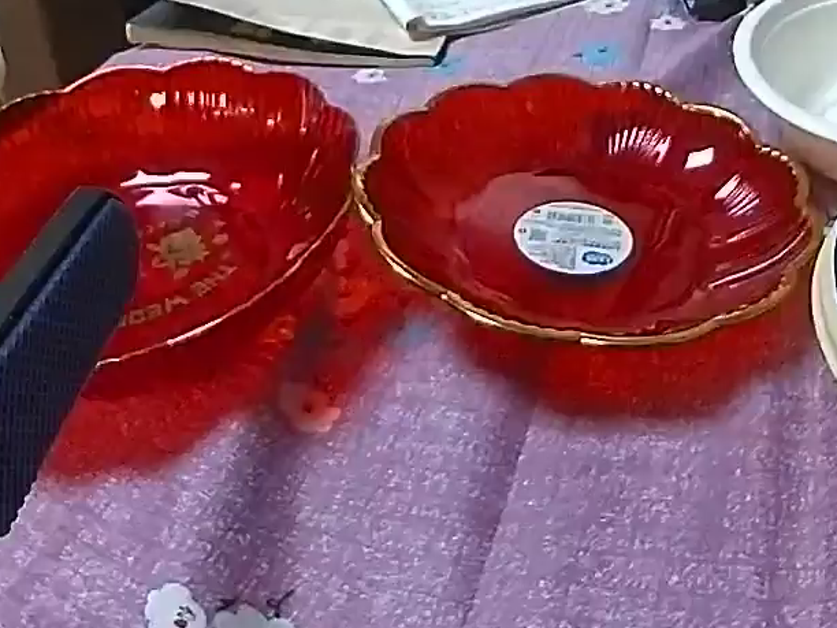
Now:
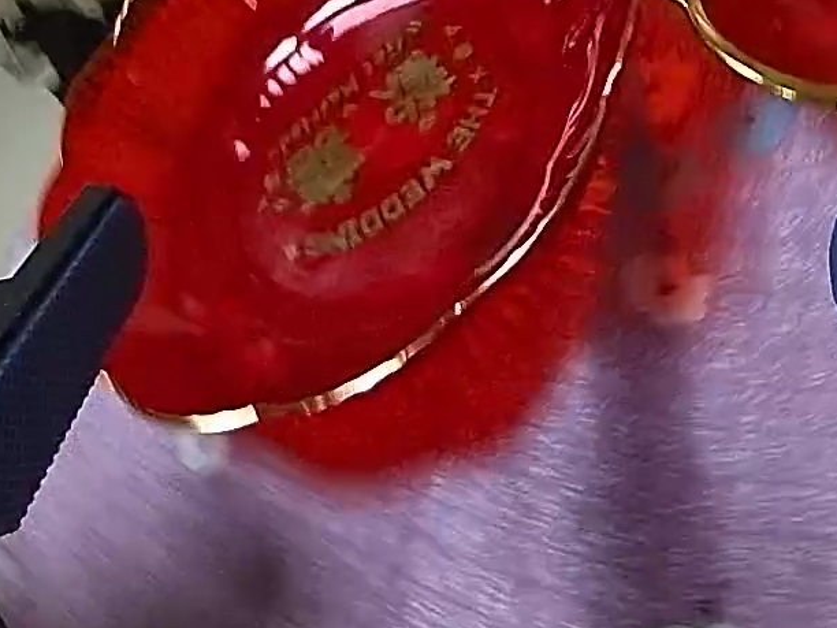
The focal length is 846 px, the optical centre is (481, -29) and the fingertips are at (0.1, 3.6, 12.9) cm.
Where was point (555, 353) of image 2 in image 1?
[219, 417]
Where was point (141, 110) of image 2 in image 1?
out of view
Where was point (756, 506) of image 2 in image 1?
[328, 551]
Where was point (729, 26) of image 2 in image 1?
[402, 253]
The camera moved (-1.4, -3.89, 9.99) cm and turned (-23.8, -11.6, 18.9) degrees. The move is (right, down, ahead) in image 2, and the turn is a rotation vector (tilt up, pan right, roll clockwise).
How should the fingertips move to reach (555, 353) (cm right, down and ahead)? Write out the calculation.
Match in image 1: (219, 417)
Lens distortion: too large to triangulate
Depth by eye ≈ 17.8 cm
Right of the camera ≈ 1.7 cm
Down from the camera ≈ 8.7 cm
From the fingertips = (right, down, depth) − fingertips = (1.7, 8.7, 17.8) − (0.1, 3.6, 12.9) = (1.6, 5.1, 4.9) cm
Is that point where the fingertips would close? no
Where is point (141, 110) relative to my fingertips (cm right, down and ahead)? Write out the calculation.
Match in image 1: out of view, so can't triangulate
Depth by eye ≈ 26.8 cm
Right of the camera ≈ -11.5 cm
Down from the camera ≈ 4.7 cm
From the fingertips = (right, down, depth) − fingertips = (-11.5, 4.7, 26.8) − (0.1, 3.6, 12.9) = (-11.6, 1.1, 13.9) cm
Is that point where the fingertips would close? no
